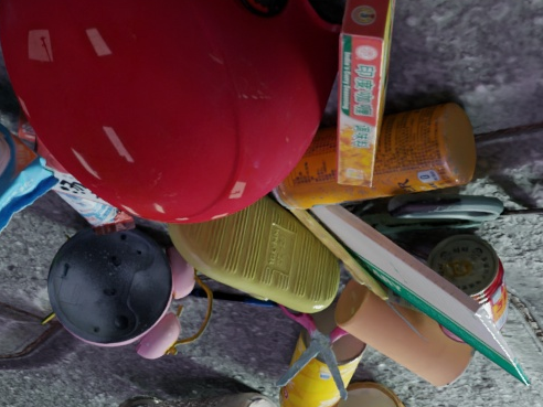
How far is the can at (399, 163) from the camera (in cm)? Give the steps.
Edge pixels: (273, 189), (475, 150)
Real span ≈ 14.9 cm
Apparent span = sqrt((475 - 273)^2 + (189 - 150)^2) = 206 px
Focal length ≈ 1010 px
Depth = focal length * real span / apparent span = 1010 * 14.9 / 206 = 73.1 cm
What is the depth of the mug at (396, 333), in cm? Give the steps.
Edge pixels: (339, 296), (463, 371)
Real span ≈ 13.9 cm
Apparent span = sqrt((463 - 339)^2 + (371 - 296)^2) = 145 px
Depth = focal length * real span / apparent span = 1010 * 13.9 / 145 = 96.8 cm
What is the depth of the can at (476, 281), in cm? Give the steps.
Edge pixels: (431, 250), (506, 318)
Real span ≈ 8.8 cm
Apparent span = sqrt((506 - 431)^2 + (318 - 250)^2) = 101 px
Depth = focal length * real span / apparent span = 1010 * 8.8 / 101 = 88.0 cm
